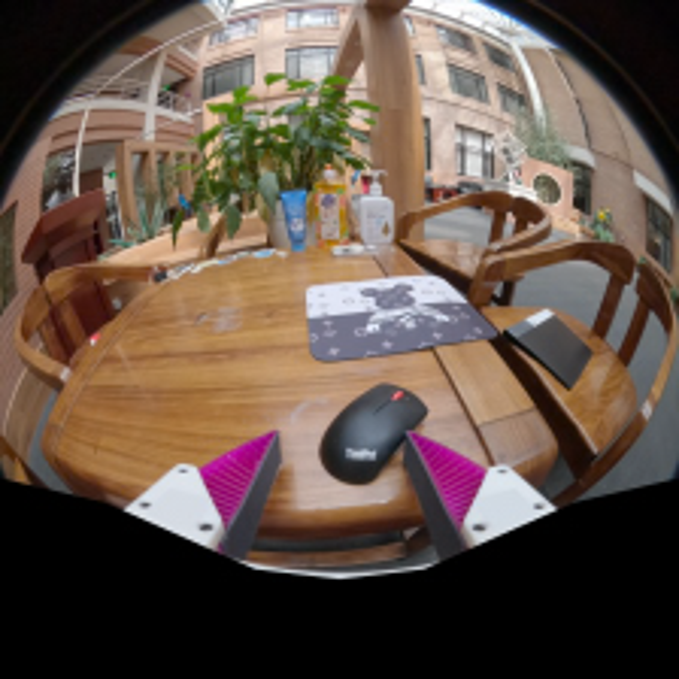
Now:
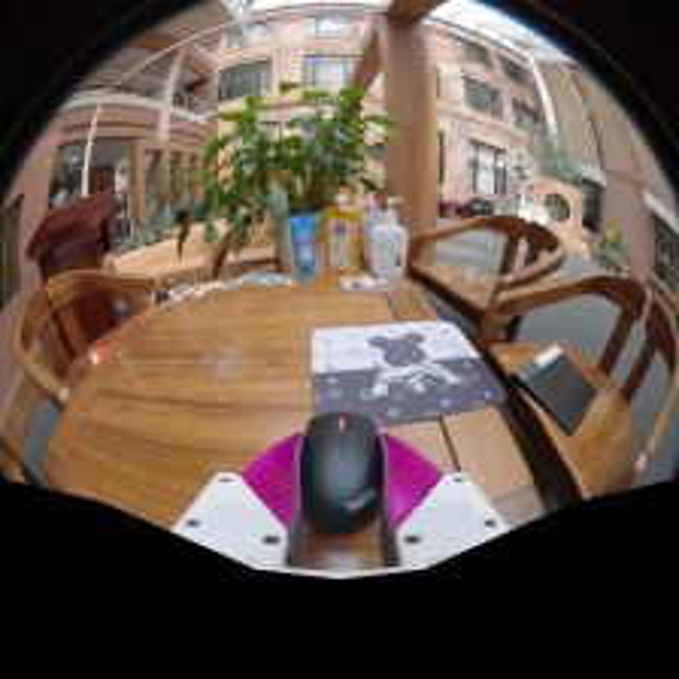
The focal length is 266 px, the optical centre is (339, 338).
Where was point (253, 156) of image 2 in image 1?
[242, 143]
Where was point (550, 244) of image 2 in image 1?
[536, 216]
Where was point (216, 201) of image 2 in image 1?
[208, 189]
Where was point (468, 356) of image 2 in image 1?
[456, 301]
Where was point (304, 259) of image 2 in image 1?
[296, 231]
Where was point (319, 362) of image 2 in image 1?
[314, 310]
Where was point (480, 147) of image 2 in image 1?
[467, 131]
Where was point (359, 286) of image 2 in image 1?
[349, 251]
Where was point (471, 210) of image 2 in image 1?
[460, 194]
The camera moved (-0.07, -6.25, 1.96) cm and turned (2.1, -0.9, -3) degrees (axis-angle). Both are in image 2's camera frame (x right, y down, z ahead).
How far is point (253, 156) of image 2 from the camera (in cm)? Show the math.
Same point in image 1: (242, 143)
Lens distortion: too large to triangulate
Depth by eye ≈ 81.4 cm
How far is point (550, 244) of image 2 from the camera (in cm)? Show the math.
Same point in image 1: (536, 216)
Lens distortion: too large to triangulate
Depth by eye ≈ 89.6 cm
